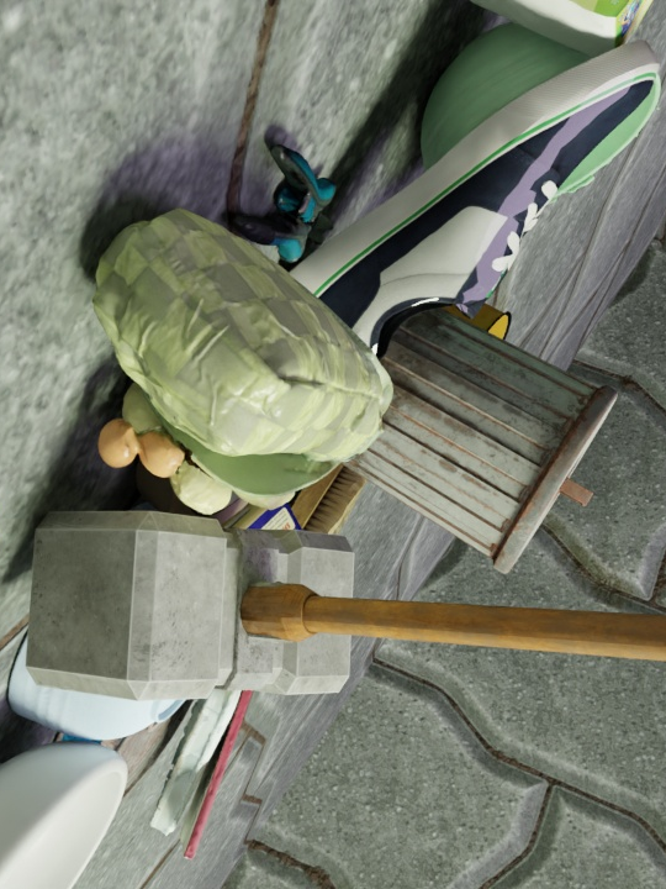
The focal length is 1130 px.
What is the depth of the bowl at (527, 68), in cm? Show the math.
Edge pixels: (439, 79), (614, 158)
Real size ≈ 12.1 cm
Apparent size = sqrt((614 - 439)^2 + (158 - 79)^2) = 192 px
Depth = focal length * real size / apparent size = 1130 * 12.1 / 192 = 71.2 cm
